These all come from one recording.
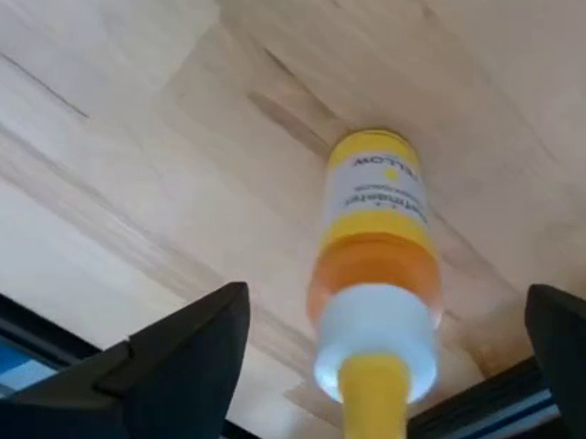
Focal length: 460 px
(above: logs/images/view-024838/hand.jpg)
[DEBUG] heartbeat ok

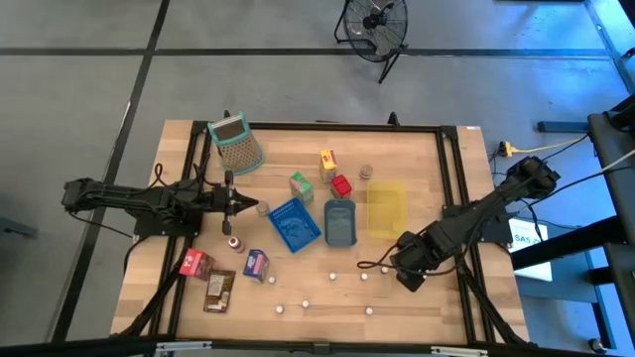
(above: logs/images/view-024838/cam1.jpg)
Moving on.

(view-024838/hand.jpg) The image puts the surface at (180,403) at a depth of 0.07 m.
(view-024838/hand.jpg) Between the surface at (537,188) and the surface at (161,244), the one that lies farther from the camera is the surface at (161,244).
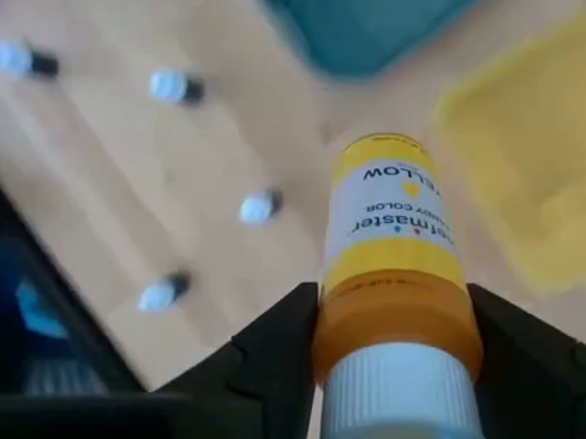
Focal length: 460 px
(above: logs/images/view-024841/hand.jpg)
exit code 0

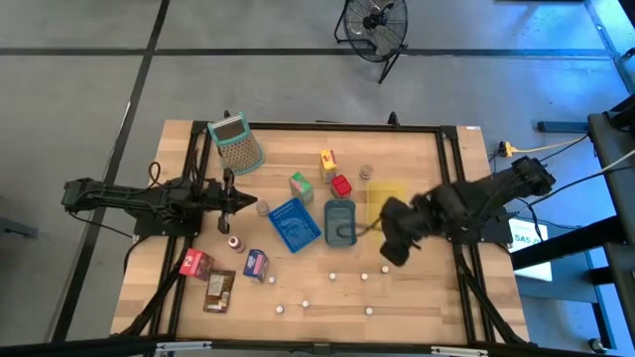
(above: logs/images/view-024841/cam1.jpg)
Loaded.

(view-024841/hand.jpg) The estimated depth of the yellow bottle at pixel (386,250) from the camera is 0.09 m.
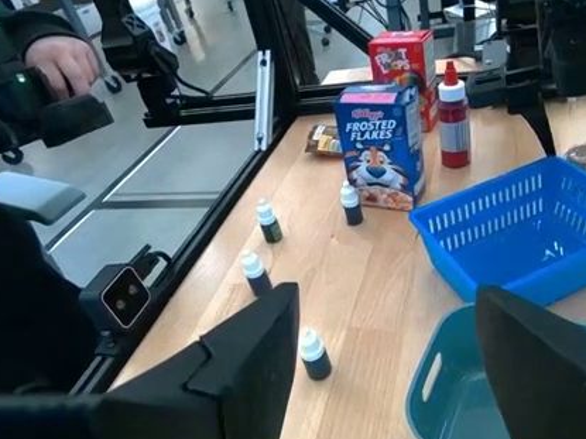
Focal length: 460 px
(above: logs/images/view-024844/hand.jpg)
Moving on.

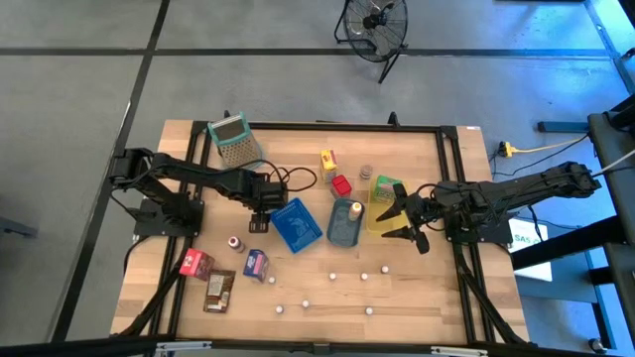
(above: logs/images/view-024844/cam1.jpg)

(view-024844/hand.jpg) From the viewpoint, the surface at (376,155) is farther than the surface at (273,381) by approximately 0.37 m.
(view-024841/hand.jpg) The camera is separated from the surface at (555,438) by 0.06 m.
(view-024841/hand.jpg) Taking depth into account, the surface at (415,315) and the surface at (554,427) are 0.03 m apart.
